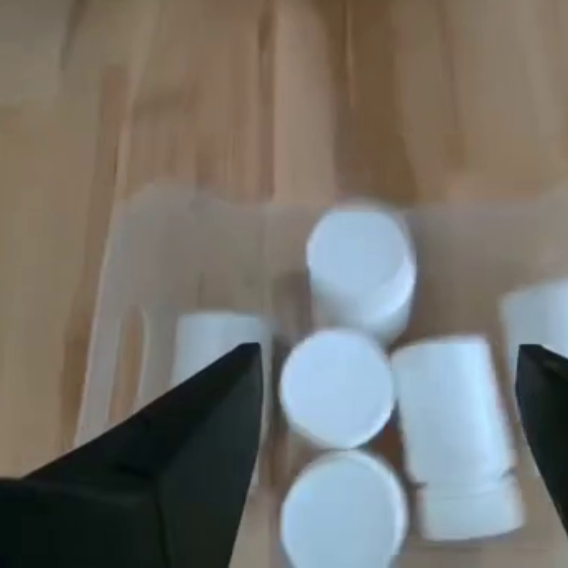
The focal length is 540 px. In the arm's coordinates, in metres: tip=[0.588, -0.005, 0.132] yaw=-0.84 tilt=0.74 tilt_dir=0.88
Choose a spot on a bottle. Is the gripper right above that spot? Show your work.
Bottle: pixel (460, 455)
Where the gripper would land: (407, 417)
Offset right in the picture ≈ 0.018 m
Offset up in the picture ≈ -0.013 m
Picture right, in the arm's axes = (cos(yaw), sin(yaw)) = (cos(-0.84), sin(-0.84)) = (0.667, -0.745)
Picture up, in the arm's axes = (-sin(yaw), cos(yaw)) = (0.745, 0.667)
Move = offset right × picture right + offset up × picture up = 0.018 × (0.667, -0.745) + (-0.013) × (0.745, 0.667) = (0.002, -0.022) m
New position = tip + move = (0.588, -0.005) + (0.002, -0.022) = (0.590, -0.027) m
Distance to move = √(0.002² + (-0.022)²) = 0.022 m
Lined up (within 0.02 m)? 0.022 ≥ 0.02, so no
